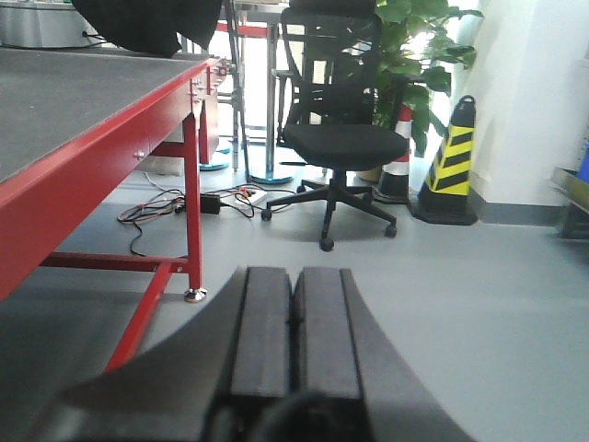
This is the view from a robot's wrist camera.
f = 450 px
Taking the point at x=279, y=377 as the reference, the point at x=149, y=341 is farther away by 1.32m.
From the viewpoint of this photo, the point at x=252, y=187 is 2.61m away.
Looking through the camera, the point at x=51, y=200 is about 0.55m away.
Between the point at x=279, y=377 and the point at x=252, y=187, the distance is 2.54m.
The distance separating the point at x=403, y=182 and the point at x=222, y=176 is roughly 1.07m.
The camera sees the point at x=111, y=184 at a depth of 0.73m.
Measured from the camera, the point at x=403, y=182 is 2.46m away.
